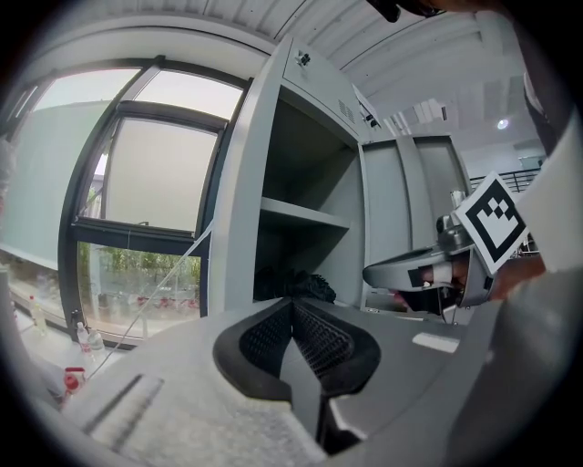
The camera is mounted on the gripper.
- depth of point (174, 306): 705 mm
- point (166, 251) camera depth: 593 mm
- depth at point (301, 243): 499 mm
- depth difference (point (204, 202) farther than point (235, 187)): 572 mm
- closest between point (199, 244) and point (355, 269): Point (355, 269)
